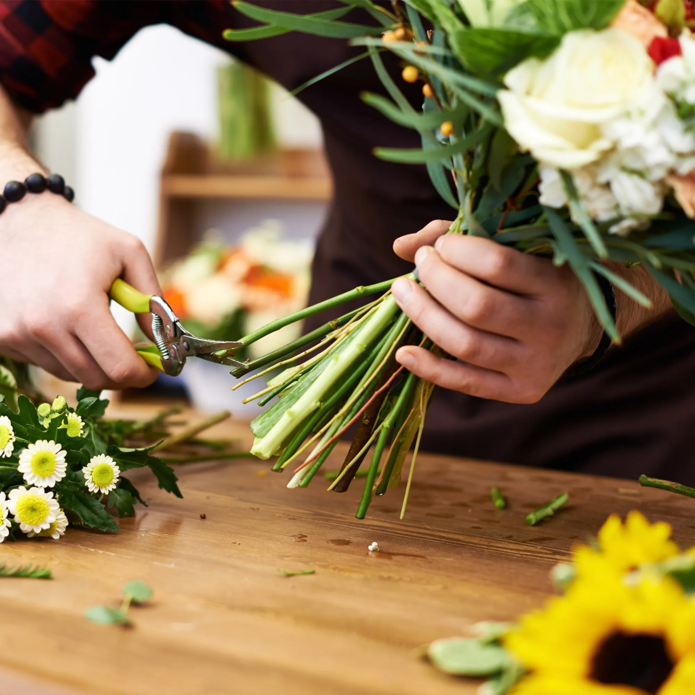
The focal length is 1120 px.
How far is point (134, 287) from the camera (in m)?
0.64
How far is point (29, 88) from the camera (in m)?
0.76
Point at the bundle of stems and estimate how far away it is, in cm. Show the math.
Location: (342, 394)
Edges: (329, 488), (367, 286)
Apparent size = √((367 − 329)² + (488 − 286)²) = 206 px
Actual size ≈ 10.4 cm
Distance from the camera = focal length × actual size / apparent size = 1120 × 10.4 / 206 = 56.5 cm
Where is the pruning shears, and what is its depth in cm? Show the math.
Location: (171, 333)
Edges: (109, 289), (239, 366)
Apparent size = √((239 − 109)² + (366 − 289)²) = 151 px
Actual size ≈ 8.2 cm
Distance from the camera = focal length × actual size / apparent size = 1120 × 8.2 / 151 = 60.8 cm
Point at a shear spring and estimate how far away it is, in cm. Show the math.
Location: (160, 336)
Edges: (154, 313), (165, 358)
Apparent size = √((165 − 154)² + (358 − 313)²) = 46 px
Actual size ≈ 2.6 cm
Distance from the camera = focal length × actual size / apparent size = 1120 × 2.6 / 46 = 63.3 cm
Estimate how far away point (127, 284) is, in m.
0.64
